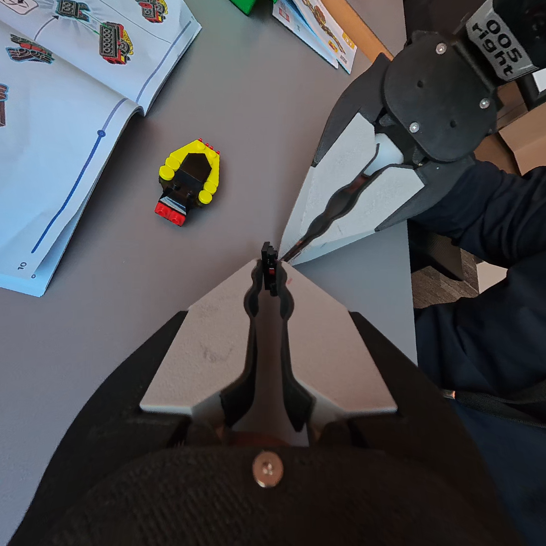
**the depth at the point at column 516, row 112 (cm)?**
It's roughly 394.6 centimetres from the lens.

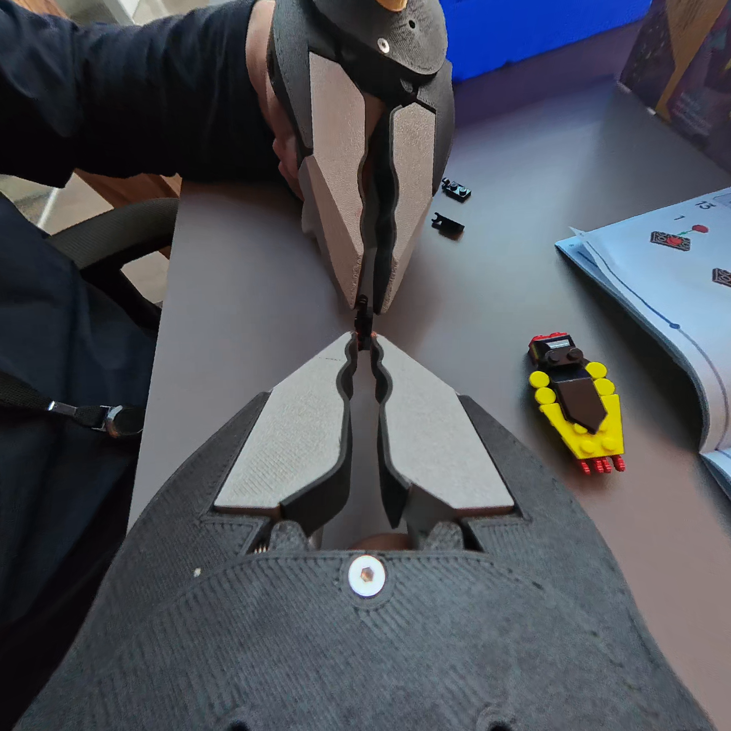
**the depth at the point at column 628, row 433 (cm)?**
It's roughly 13.7 centimetres from the lens.

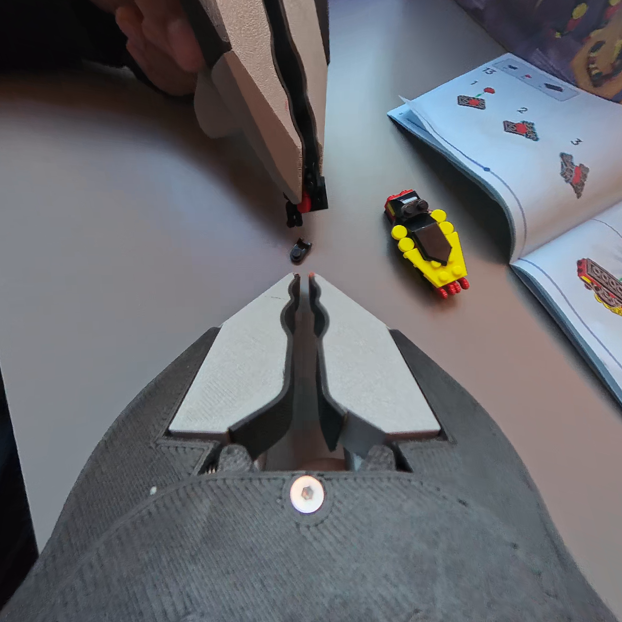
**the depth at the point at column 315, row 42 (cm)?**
It's roughly 13.3 centimetres from the lens.

